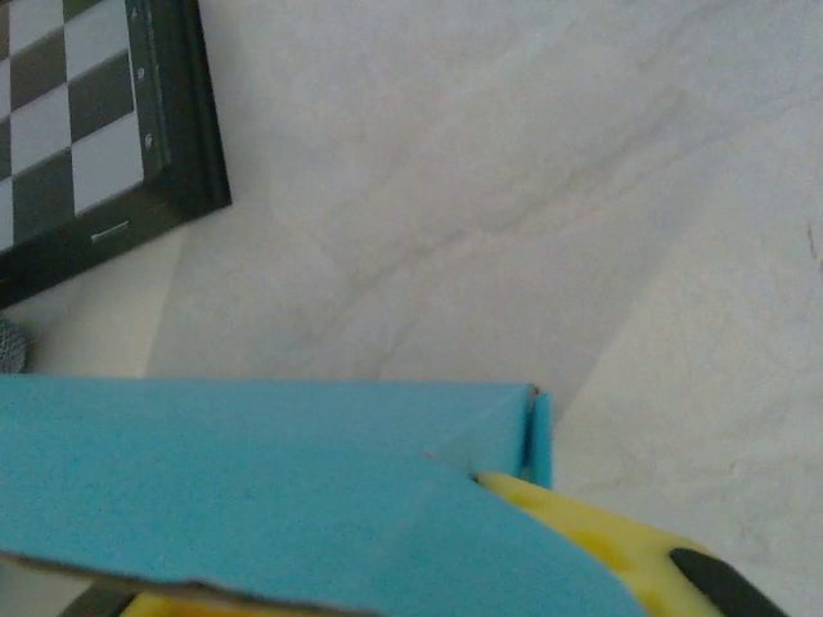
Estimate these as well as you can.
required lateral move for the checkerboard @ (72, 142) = Left.
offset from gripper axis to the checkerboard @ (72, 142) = Left by 17 cm, up by 4 cm.
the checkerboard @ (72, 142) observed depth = 25 cm.
